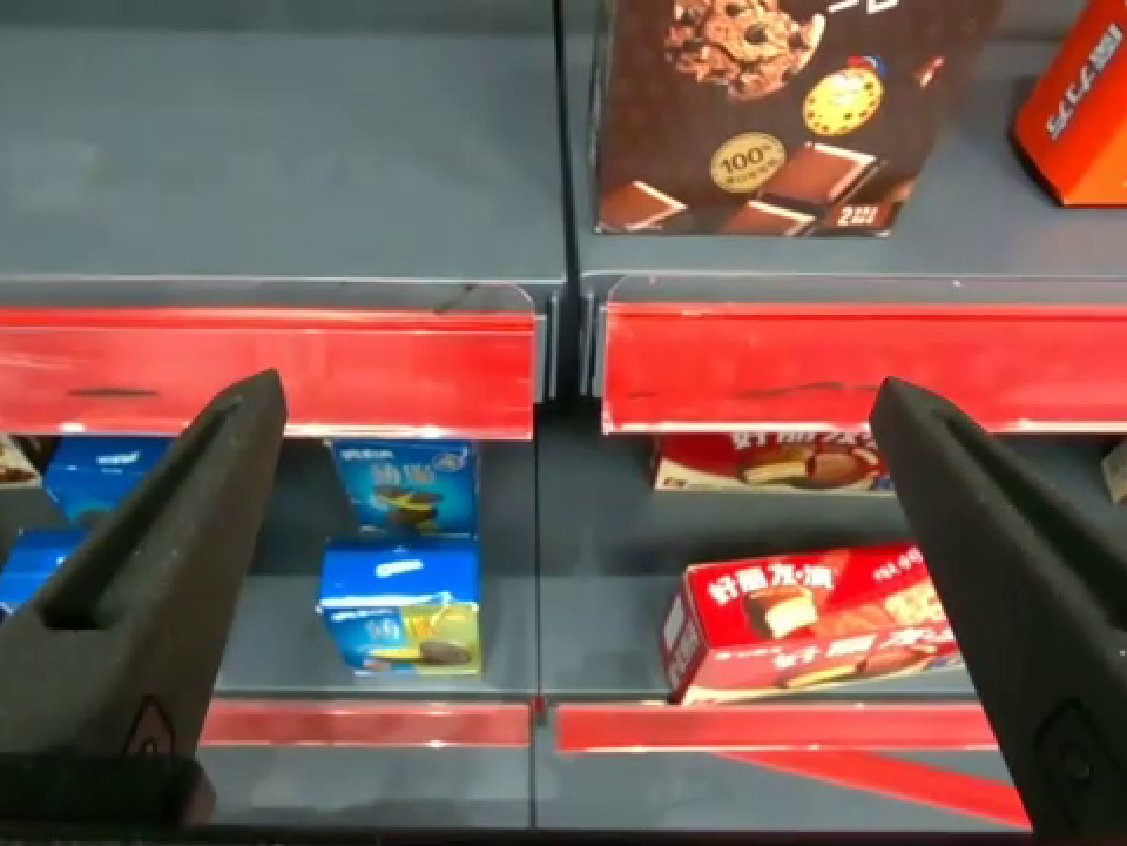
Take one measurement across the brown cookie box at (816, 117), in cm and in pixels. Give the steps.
Real span ~ 9.3 cm
Edge pixels: (595, 117), (945, 117)
Apparent span = 945 - 595 = 350 px
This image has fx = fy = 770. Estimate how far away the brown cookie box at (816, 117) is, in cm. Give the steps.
Distance from the camera = focal length * real span / apparent span = 770 * 9.3 / 350 = 20.5 cm
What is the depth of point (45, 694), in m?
0.068
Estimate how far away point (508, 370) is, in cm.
24.4
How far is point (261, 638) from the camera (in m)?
0.566
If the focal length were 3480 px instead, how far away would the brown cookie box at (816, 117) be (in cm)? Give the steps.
Distance from the camera = focal length * real span / apparent span = 3480 * 9.3 / 350 = 92.5 cm
